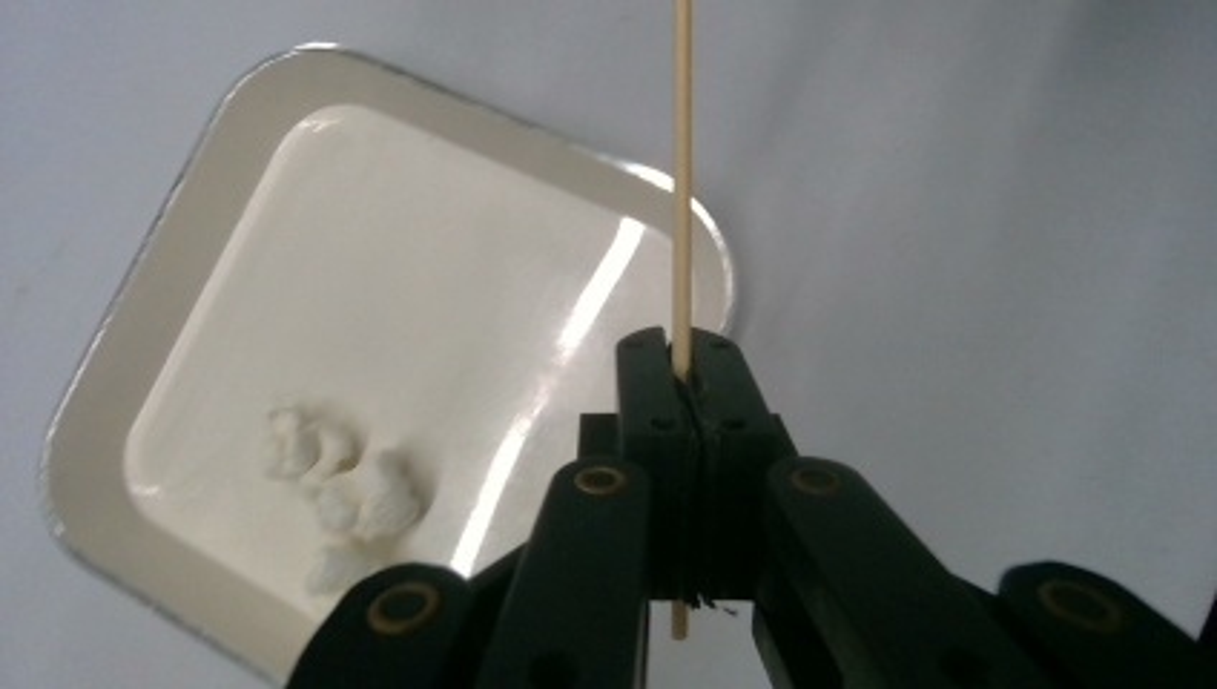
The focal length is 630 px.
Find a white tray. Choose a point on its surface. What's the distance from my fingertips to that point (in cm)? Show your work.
Where the fingertips would meet: at (662, 386), depth: about 11.4 cm
White tray: at (400, 271), depth: about 17.5 cm
Forward = object depth - fingertip depth = 17.5 - 11.4 = 6.1 cm
Right of the fingertips: about -6.8 cm
Down from the fingertips: about -2.8 cm
Distance = sqrt(forward^2 + right^2 + down^2) = sqrt(6.1^2 + (-6.8)^2 + (-2.8)^2) = 9.6 cm
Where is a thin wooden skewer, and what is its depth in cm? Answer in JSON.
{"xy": [681, 354], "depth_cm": 9.8}
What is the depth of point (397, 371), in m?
0.17
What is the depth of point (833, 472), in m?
0.07
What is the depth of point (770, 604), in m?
0.07
